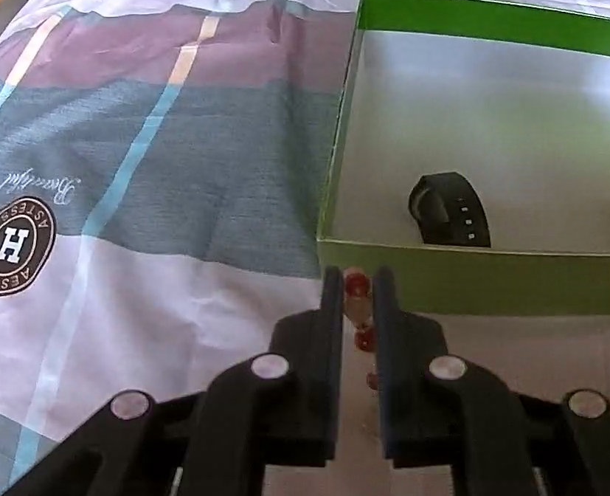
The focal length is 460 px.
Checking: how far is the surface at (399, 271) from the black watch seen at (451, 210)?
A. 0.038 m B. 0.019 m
A. 0.038 m

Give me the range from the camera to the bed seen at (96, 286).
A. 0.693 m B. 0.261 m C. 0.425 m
B. 0.261 m

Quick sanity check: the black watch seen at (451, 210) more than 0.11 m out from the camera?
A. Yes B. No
A. Yes

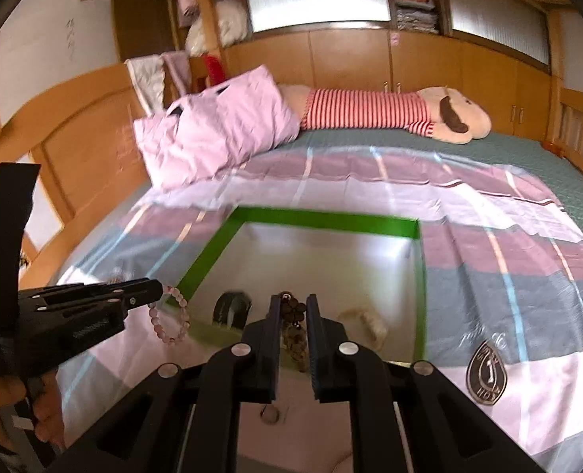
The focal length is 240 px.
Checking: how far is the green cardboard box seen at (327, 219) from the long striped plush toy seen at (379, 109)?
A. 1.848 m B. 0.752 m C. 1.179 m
B. 0.752 m

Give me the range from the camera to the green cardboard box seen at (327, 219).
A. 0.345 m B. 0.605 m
A. 0.345 m

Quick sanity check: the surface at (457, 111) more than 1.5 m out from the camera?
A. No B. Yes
A. No

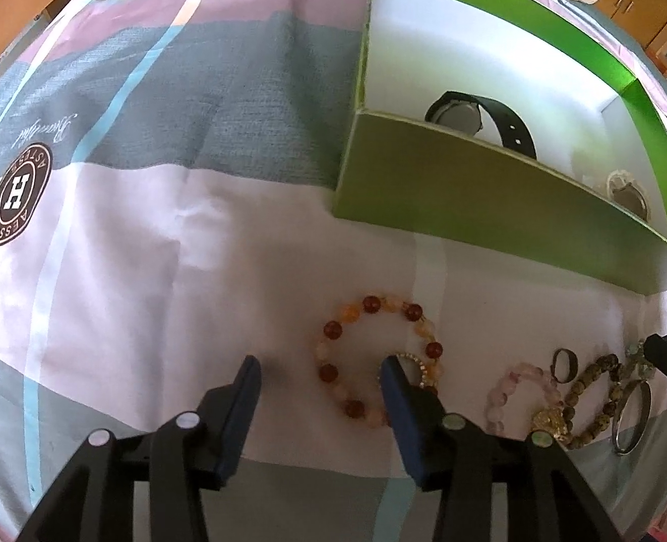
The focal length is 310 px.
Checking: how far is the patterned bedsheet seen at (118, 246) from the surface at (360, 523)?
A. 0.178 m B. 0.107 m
A. 0.178 m

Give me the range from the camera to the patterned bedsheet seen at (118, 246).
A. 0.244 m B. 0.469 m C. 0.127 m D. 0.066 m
C. 0.127 m

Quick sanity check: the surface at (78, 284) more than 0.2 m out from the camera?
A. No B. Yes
A. No

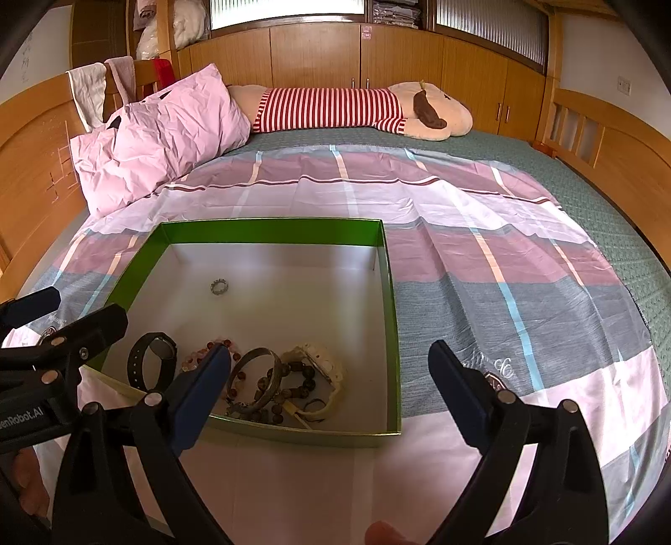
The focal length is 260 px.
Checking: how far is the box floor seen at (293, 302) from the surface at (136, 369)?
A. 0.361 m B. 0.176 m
B. 0.176 m

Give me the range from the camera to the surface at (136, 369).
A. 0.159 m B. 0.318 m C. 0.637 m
A. 0.159 m

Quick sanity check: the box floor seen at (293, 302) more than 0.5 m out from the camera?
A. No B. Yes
A. No

